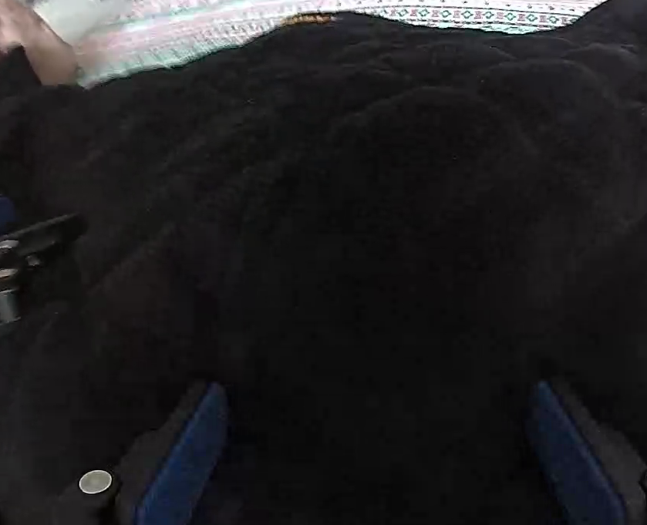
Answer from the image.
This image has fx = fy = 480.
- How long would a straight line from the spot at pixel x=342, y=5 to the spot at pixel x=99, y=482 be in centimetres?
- The distance is about 41.5 cm.
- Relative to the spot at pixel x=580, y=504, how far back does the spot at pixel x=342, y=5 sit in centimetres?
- Something like 31.3 cm.
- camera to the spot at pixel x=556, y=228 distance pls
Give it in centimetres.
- Roughly 11.5 cm from the viewpoint.
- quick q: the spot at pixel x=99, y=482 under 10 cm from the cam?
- yes
